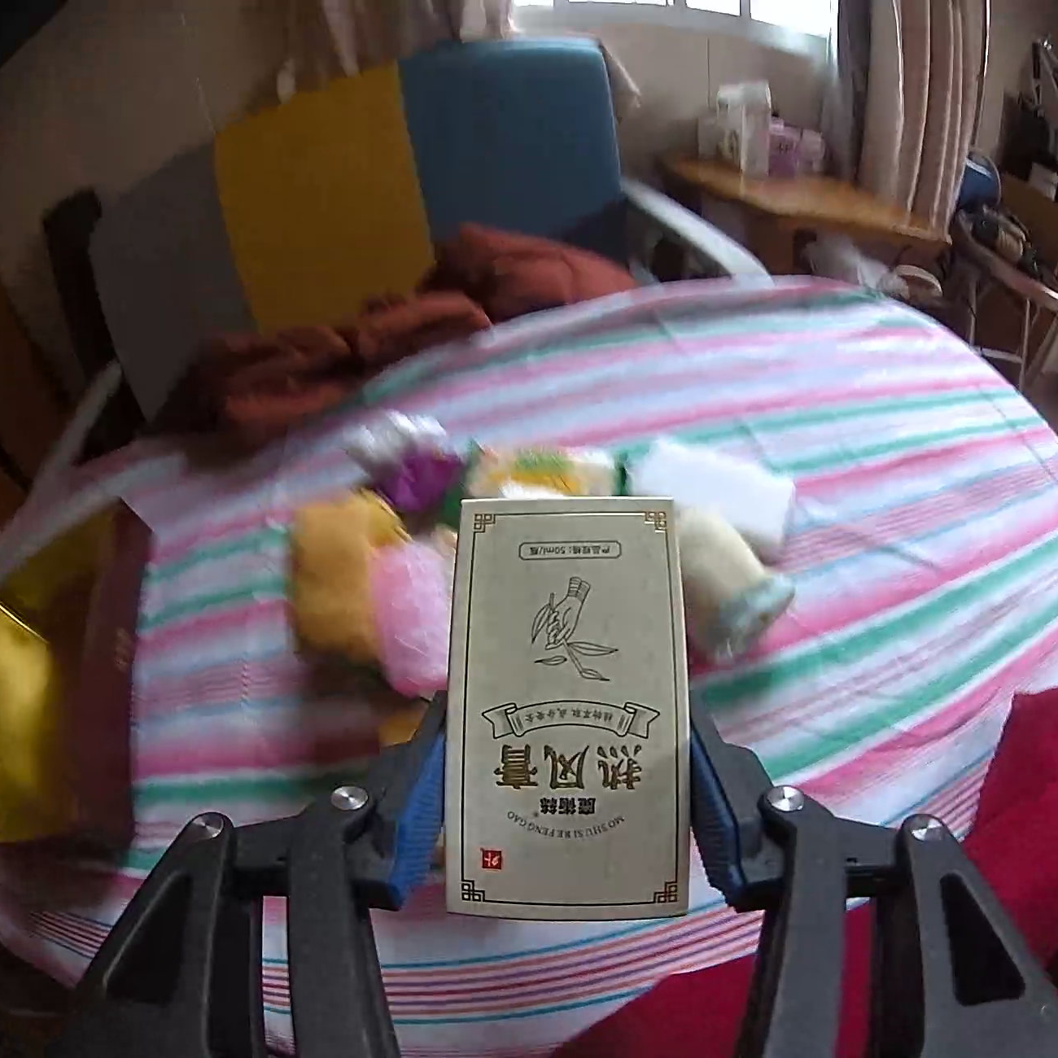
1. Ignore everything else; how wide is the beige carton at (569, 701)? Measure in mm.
around 49 millimeters
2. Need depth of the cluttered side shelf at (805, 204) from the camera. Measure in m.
around 0.668 meters
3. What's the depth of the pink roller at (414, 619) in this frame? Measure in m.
around 0.216 meters
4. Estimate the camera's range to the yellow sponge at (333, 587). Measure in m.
around 0.201 meters
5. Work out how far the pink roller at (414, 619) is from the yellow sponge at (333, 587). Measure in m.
around 0.039 meters
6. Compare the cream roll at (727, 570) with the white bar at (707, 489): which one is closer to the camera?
the cream roll
